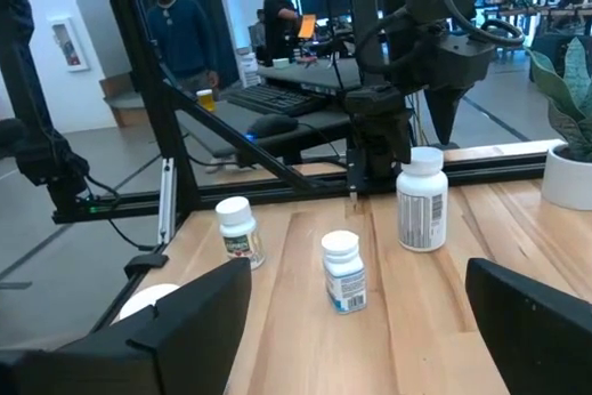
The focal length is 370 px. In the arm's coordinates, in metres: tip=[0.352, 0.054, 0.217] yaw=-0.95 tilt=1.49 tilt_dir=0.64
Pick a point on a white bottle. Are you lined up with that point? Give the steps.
White bottle: pixel (423, 178)
Going straight down, the gripper lands: below the image
Offset right in the image: about 0.093 m
Offset up in the image: about 0.338 m
Image right, in the arm's axes = (cos(yaw), sin(yaw)) = (cos(-0.95), sin(-0.95)) = (0.582, -0.813)
Image up, in the arm's axes = (-sin(yaw), cos(yaw)) = (0.813, 0.582)
Move = offset right * image right + offset up * image up = 0.093 * (0.582, -0.813) + 0.338 * (0.813, 0.582) = (0.329, 0.121) m
New position = tip + move = (0.352, 0.054) + (0.329, 0.121) = (0.681, 0.175) m
Length of the move = sqrt(0.329^2 + 0.121^2) = 0.351 m
Lined up (within 0.02 m)? 0.351 >= 0.02, so no
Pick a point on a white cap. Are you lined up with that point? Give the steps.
White cap: pixel (428, 155)
Going straight down, the gripper lands: below the image
Offset right in the image: about 0.101 m
Offset up in the image: about 0.349 m
Image right, in the arm's axes = (cos(yaw), sin(yaw)) = (cos(-0.95), sin(-0.95)) = (0.582, -0.813)
Image up, in the arm's axes = (-sin(yaw), cos(yaw)) = (0.813, 0.582)
Move = offset right * image right + offset up * image up = 0.101 * (0.582, -0.813) + 0.349 * (0.813, 0.582) = (0.343, 0.121) m
New position = tip + move = (0.352, 0.054) + (0.343, 0.121) = (0.695, 0.175) m
Length of the move = sqrt(0.343^2 + 0.121^2) = 0.364 m
Lined up (within 0.02 m)? 0.364 >= 0.02, so no
